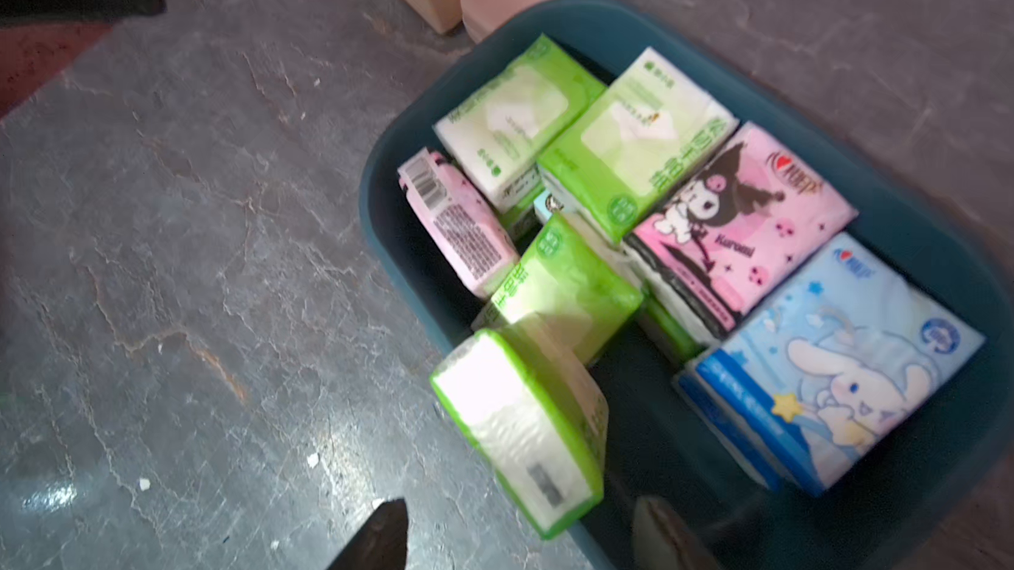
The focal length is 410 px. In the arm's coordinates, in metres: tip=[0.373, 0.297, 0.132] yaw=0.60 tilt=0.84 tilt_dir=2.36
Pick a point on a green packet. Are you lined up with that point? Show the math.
Green packet: pixel (520, 396)
Going straight down, the gripper lands at: (529, 515)
Gap right in the image: about -0.001 m
Gap up in the image: about 0.029 m
Image right, in the arm's axes = (cos(yaw), sin(yaw)) = (cos(0.60), sin(0.60)) = (0.825, 0.565)
Image up, in the arm's axes = (-sin(yaw), cos(yaw)) = (-0.565, 0.825)
Move = gap right * image right + gap up * image up = -0.001 * (0.825, 0.565) + 0.029 * (-0.565, 0.825) = (-0.017, 0.023) m
Target = tip + move = (0.373, 0.297) + (-0.017, 0.023) = (0.356, 0.320) m
Distance to move = sqrt((-0.017)^2 + 0.023^2) = 0.029 m
Lined up (within 0.02 m)? 0.029 >= 0.02, so no
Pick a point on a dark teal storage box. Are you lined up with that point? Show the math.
Dark teal storage box: pixel (804, 551)
Going straight down, the gripper lands at: (529, 515)
Gap right in the image: about 0.085 m
Gap up in the image: about -0.014 m
Image right, in the arm's axes = (cos(yaw), sin(yaw)) = (cos(0.60), sin(0.60)) = (0.825, 0.565)
Image up, in the arm's axes = (-sin(yaw), cos(yaw)) = (-0.565, 0.825)
Move = gap right * image right + gap up * image up = 0.085 * (0.825, 0.565) + (-0.014) * (-0.565, 0.825) = (0.078, 0.036) m
Target = tip + move = (0.373, 0.297) + (0.078, 0.036) = (0.451, 0.333) m
Distance to move = sqrt(0.078^2 + 0.036^2) = 0.086 m
Lined up (within 0.02 m)? 0.086 >= 0.02, so no
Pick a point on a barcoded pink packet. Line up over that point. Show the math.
Barcoded pink packet: pixel (455, 214)
Going straight down, the gripper lands at: (529, 515)
Gap right in the image: about -0.041 m
Gap up in the image: about 0.113 m
Image right, in the arm's axes = (cos(yaw), sin(yaw)) = (cos(0.60), sin(0.60)) = (0.825, 0.565)
Image up, in the arm's axes = (-sin(yaw), cos(yaw)) = (-0.565, 0.825)
Move = gap right * image right + gap up * image up = -0.041 * (0.825, 0.565) + 0.113 * (-0.565, 0.825) = (-0.098, 0.070) m
Target = tip + move = (0.373, 0.297) + (-0.098, 0.070) = (0.275, 0.367) m
Distance to move = sqrt((-0.098)^2 + 0.070^2) = 0.120 m
Lined up to begin with (within 0.02 m)? 0.120 >= 0.02, so no
